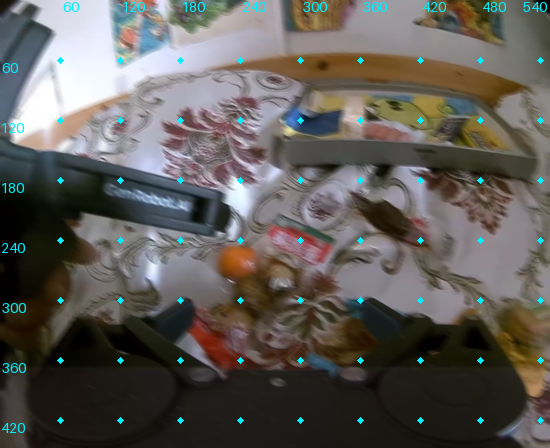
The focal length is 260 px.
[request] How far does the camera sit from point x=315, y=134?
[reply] about 348 mm
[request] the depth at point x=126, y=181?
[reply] about 80 mm
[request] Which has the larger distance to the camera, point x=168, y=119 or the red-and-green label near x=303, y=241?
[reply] point x=168, y=119
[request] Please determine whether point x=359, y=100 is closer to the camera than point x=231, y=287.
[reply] no
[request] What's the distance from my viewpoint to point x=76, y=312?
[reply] about 183 mm
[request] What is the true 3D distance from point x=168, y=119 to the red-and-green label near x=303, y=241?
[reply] about 268 mm
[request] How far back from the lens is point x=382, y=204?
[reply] about 230 mm
